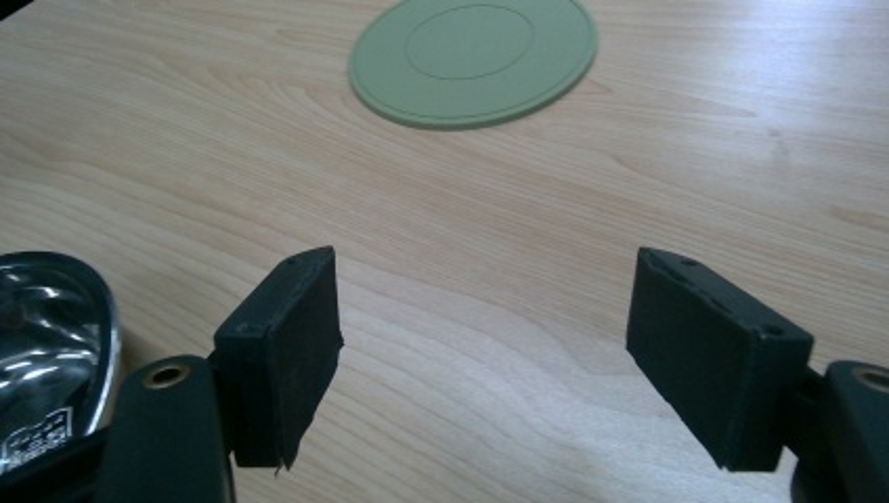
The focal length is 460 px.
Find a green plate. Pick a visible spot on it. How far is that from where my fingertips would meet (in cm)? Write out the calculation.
Where the fingertips would meet: at (479, 277), depth: about 11.2 cm
Green plate: at (462, 63), depth: about 28.3 cm
Ahead = object depth - fingertip depth = 28.3 - 11.2 = 17.1 cm
Right of the fingertips: about 0.3 cm
Down from the fingertips: about -12.3 cm
Distance = sqrt(ahead^2 + right^2 + down^2) = sqrt(17.1^2 + 0.3^2 + (-12.3)^2) = 21.1 cm
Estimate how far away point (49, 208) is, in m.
0.276
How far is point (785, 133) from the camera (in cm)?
21.8
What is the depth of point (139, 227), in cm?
25.4
